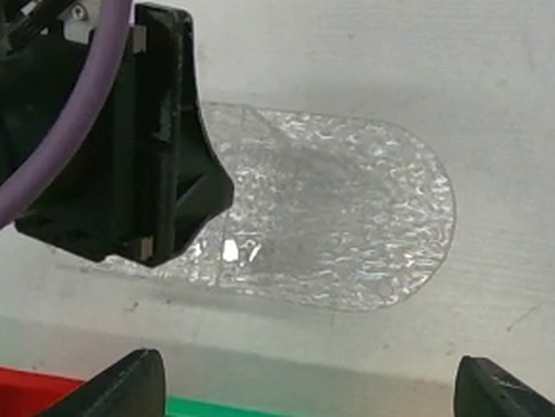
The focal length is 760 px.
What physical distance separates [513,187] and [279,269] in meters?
0.15

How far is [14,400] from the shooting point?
0.49 meters

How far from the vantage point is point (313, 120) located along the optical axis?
475mm

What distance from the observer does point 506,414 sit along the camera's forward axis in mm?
106

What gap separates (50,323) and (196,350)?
10.9 centimetres

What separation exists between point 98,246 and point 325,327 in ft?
0.61

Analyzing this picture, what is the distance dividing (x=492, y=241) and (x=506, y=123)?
0.226 feet

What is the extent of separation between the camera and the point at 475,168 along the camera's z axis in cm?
43.6

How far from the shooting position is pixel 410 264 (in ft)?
1.43

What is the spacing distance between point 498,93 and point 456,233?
0.09m

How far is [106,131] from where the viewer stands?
10.87 inches

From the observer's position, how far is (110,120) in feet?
0.90

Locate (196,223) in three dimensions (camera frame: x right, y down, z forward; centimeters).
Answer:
(-3.7, 0.8, 35.3)

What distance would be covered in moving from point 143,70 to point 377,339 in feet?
0.72

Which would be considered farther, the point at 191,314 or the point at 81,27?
the point at 191,314

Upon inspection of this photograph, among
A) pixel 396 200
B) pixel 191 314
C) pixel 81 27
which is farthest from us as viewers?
pixel 191 314

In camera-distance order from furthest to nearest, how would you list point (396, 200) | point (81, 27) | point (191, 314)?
point (191, 314), point (396, 200), point (81, 27)

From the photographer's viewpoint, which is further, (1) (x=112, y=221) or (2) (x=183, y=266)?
(2) (x=183, y=266)

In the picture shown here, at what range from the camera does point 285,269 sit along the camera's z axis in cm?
46.2

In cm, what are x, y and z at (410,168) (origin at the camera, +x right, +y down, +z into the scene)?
(7.9, -2.3, 44.9)

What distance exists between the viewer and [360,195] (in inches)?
17.95

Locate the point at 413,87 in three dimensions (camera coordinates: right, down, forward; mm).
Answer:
(82, -72, 459)

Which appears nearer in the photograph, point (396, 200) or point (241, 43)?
point (396, 200)
